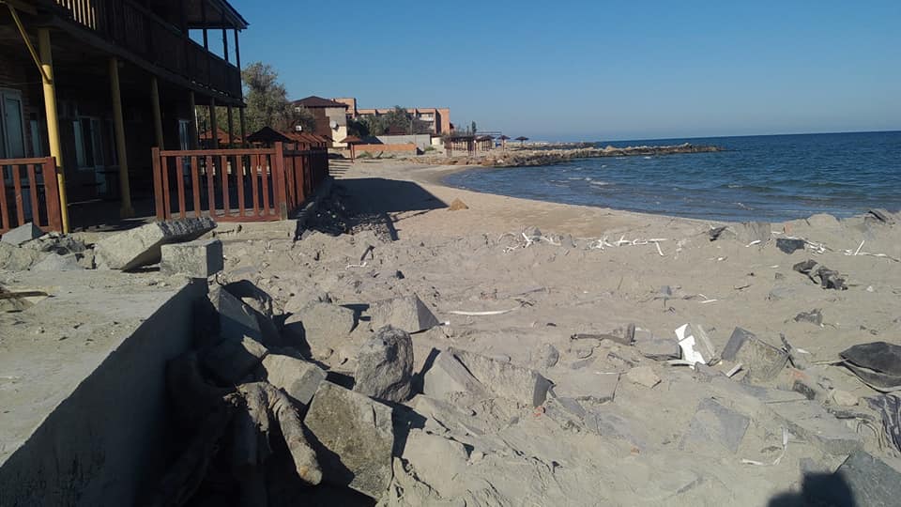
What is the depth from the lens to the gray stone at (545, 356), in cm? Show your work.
Opposite edges: (533, 356), (560, 356)
True span parallel to the image plane ≈ 22.5 cm
Span in pixels = 560 - 533 = 27 px
Focal length ≈ 650 px
Depth = focal length * true span / span in pixels = 650 * 22.5 / 27 = 541.7 cm
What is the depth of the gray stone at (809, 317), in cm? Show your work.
Opposite edges: (793, 317), (822, 322)
True span parallel to the image plane ≈ 28.0 cm
Span in pixels = sqrt((822 - 793)^2 + (322 - 317)^2) = 29 px
Depth = focal length * true span / span in pixels = 650 * 28.0 / 29 = 627.6 cm
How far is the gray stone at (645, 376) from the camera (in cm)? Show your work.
Opposite edges: (628, 371), (661, 381)
True span parallel to the image plane ≈ 26.7 cm
Span in pixels = sqrt((661 - 628)^2 + (381 - 371)^2) = 34 px
Depth = focal length * true span / span in pixels = 650 * 26.7 / 34 = 510.4 cm
